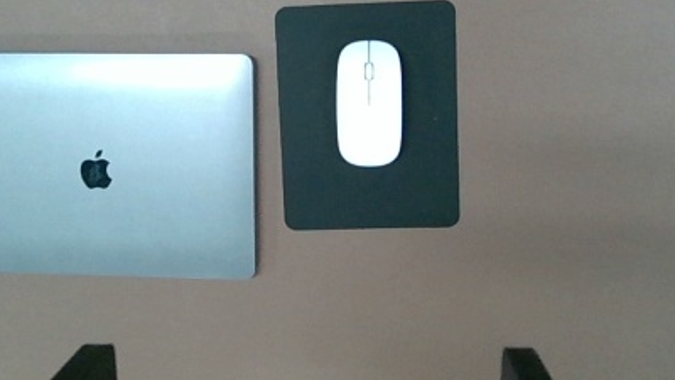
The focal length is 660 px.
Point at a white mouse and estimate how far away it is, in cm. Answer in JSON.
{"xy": [368, 63], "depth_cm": 58.4}
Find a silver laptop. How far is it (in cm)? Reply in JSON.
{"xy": [95, 164], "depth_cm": 61.6}
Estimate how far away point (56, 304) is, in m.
0.642
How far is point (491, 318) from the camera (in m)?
0.623
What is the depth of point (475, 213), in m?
0.613
